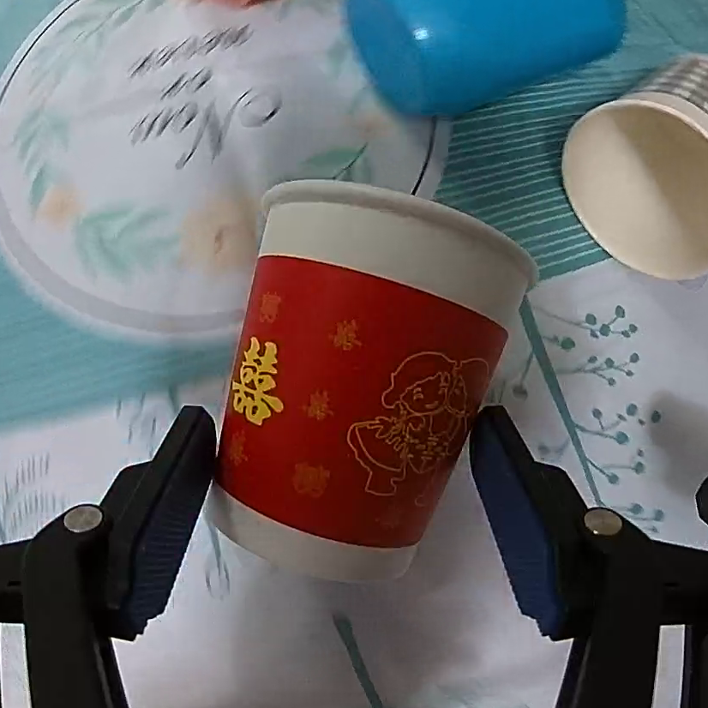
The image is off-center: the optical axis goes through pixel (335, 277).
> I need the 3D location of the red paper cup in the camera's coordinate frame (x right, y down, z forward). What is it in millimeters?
(9, 3, 96)
